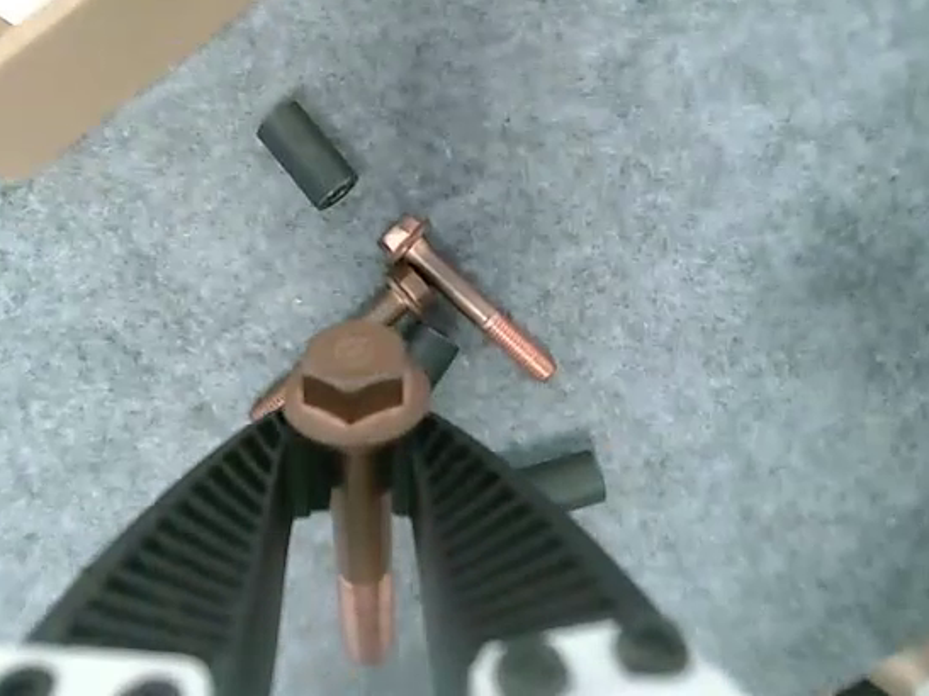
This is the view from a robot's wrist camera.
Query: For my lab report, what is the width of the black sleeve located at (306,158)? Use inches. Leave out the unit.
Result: 0.7
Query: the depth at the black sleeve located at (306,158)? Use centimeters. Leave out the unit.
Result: 25.3
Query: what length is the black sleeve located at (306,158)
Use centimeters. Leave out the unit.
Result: 3.7
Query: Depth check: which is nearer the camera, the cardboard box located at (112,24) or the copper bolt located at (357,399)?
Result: copper bolt
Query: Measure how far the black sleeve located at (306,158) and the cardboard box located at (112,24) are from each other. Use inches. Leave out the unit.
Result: 2.7
